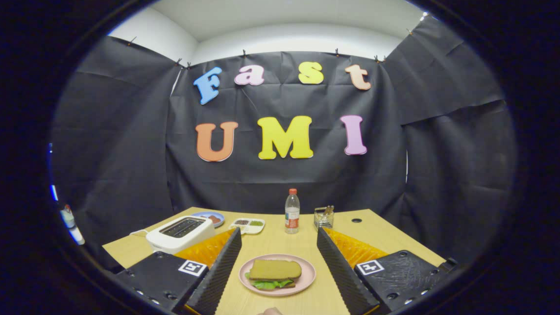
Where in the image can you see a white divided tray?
(247, 224)

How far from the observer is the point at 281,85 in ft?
3.473

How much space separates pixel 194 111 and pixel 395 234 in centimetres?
154.1

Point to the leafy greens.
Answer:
(271,284)

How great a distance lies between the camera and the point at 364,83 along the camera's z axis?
3.285 feet

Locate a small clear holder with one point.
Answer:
(324,217)

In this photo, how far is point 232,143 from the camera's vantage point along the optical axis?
1.062 metres

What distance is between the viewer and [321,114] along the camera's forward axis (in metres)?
1.035

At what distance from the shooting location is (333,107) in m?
1.028

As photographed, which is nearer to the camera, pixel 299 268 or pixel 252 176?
pixel 299 268

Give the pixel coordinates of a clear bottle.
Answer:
[292, 211]

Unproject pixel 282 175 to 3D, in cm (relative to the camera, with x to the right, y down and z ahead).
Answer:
(1.6, 13.2, 102.6)

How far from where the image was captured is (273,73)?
1066 millimetres

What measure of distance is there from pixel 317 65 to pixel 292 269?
55.95 inches

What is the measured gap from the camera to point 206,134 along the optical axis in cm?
105.8

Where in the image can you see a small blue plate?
(210, 218)

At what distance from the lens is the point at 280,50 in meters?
1.075

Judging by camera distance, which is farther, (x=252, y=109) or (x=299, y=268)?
(x=252, y=109)

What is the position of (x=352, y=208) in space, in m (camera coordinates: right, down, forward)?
(0.510, 0.414, 0.983)

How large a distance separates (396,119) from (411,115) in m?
0.149

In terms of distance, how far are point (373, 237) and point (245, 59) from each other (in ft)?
5.383

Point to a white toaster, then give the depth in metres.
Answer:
[178,232], 0.293 metres

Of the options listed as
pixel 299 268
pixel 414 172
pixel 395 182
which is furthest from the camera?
pixel 395 182
